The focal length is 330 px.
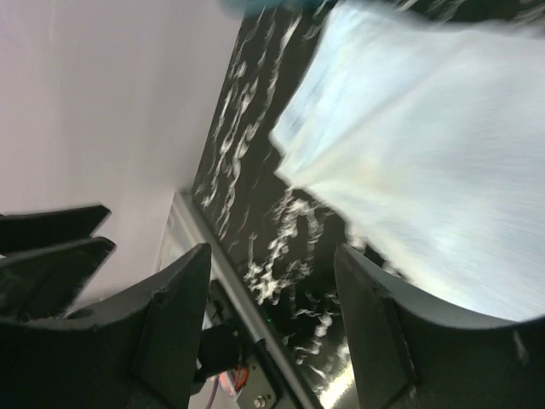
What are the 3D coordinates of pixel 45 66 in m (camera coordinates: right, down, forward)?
(-0.288, -0.178, 0.412)

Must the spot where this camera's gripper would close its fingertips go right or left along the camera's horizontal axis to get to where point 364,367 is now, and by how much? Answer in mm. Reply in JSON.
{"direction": "right", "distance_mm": 29}

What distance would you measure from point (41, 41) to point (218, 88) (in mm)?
225

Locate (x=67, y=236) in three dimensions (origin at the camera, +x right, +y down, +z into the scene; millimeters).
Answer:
(-176, 24, 280)

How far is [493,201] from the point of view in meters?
0.207

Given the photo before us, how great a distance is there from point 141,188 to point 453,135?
0.523 m

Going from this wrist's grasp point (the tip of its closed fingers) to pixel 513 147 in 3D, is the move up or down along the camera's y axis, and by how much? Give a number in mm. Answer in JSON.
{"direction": "up", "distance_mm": 56}

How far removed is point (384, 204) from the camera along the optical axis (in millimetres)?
269

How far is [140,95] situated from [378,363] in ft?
1.675

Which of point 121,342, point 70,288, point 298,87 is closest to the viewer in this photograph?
point 121,342

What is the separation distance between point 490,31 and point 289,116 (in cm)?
17.4

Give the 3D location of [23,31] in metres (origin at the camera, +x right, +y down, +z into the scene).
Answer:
(-0.292, -0.205, 0.382)

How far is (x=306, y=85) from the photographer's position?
1.076ft

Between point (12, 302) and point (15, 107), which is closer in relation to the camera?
point (12, 302)

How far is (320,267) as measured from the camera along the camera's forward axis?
34.8 cm

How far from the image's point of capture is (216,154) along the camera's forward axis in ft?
1.682

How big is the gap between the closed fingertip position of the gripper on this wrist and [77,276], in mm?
143

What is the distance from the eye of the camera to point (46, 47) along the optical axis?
40.1 cm

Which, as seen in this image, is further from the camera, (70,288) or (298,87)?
(298,87)

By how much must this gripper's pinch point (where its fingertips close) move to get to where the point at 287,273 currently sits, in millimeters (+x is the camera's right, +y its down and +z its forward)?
(15, 57, 241)

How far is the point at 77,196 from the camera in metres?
0.548

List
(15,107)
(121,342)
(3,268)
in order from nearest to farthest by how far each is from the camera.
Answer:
(121,342) < (3,268) < (15,107)

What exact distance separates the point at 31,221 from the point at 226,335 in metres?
0.274

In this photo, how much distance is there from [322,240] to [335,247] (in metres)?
0.018

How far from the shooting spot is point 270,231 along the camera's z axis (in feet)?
1.356

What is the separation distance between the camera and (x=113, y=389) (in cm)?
6.4

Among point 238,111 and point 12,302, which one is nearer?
point 12,302
